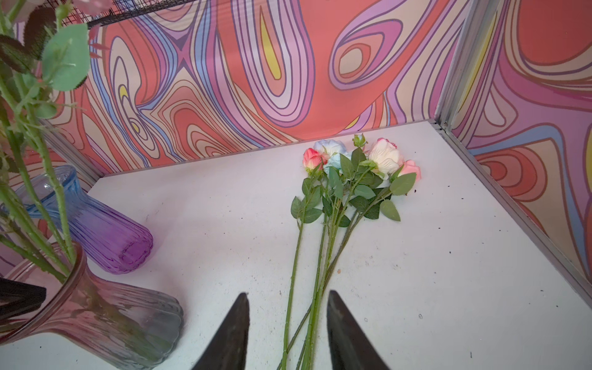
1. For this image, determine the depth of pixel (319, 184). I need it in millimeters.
Its depth is about 493 mm.
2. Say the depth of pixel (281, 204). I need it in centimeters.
I'd say 49.7 cm.
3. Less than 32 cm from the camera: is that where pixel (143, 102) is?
no
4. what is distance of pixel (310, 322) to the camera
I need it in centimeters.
About 31.8 cm.
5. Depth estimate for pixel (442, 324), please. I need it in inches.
Estimated at 11.6 in.
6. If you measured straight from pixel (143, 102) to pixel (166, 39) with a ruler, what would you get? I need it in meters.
Straight line: 0.196 m.
